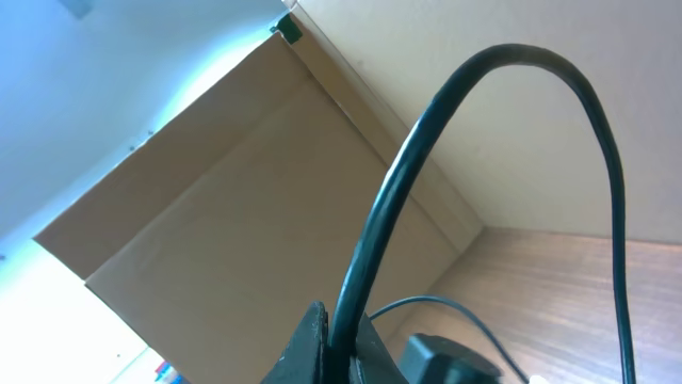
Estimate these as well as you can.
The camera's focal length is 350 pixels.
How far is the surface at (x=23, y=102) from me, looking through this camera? around 40.6 inches
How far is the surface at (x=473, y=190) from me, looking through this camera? around 34.0 inches
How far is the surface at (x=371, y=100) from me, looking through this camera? around 34.1 inches
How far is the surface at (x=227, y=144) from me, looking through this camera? around 31.1 inches
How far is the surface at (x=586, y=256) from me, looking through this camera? around 25.2 inches
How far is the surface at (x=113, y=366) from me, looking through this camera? around 74.1 inches
